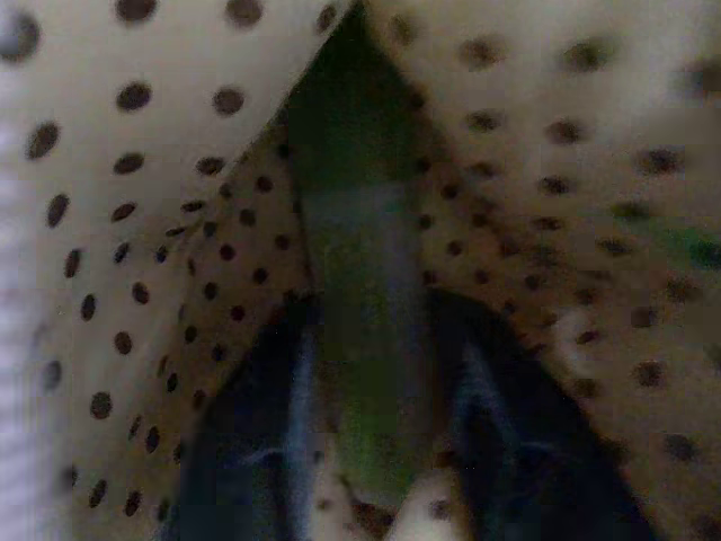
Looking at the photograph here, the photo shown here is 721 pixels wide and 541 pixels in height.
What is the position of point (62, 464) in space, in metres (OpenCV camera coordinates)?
(-0.041, 0.027, 0.062)

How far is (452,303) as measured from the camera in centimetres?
8.8

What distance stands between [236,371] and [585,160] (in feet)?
0.200

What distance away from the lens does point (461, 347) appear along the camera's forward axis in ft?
0.257

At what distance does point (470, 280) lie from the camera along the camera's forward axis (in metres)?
0.101

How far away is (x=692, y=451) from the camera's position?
7.0 cm

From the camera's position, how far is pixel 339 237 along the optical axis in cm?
8.5

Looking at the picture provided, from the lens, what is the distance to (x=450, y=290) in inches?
3.82

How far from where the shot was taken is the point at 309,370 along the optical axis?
74 mm

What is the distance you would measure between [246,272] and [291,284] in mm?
11

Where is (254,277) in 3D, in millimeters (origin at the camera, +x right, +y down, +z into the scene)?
(-22, 2, 99)

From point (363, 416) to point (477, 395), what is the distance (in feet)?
0.100

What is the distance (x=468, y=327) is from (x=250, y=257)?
4.9 cm

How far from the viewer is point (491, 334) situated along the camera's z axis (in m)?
0.078

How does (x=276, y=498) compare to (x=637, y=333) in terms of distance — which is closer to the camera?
(x=276, y=498)

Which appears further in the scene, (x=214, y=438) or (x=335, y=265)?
(x=335, y=265)

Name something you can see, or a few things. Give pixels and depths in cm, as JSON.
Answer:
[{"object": "green marker", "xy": [366, 337], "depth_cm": 8.9}]
